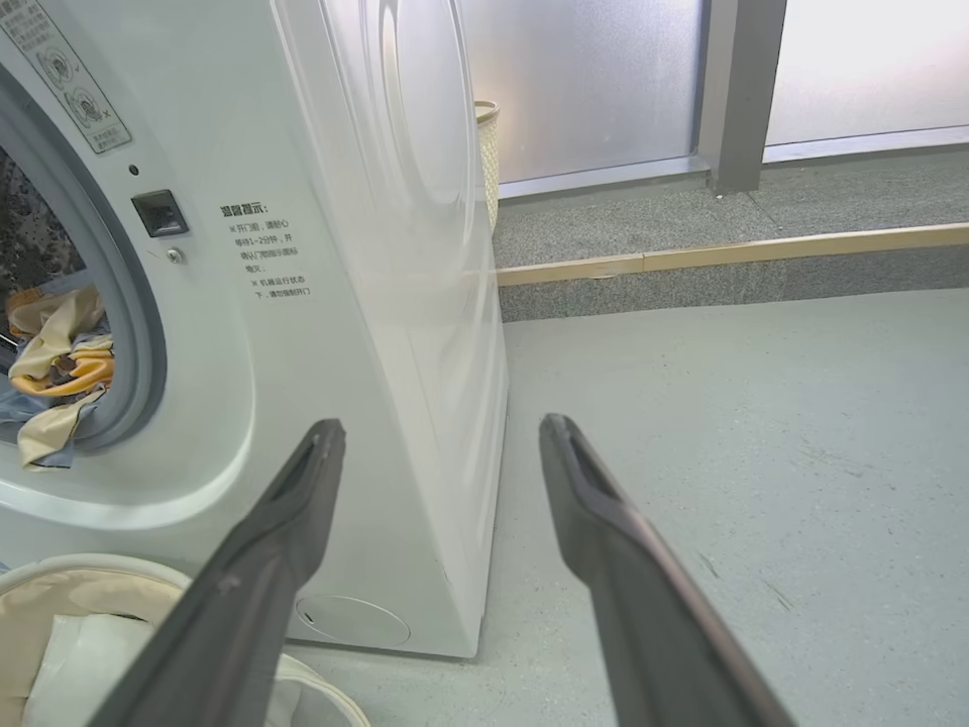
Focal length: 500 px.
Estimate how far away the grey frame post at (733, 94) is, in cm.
88.2
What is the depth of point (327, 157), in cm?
20.8
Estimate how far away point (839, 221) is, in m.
0.813
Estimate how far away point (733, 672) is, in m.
0.055
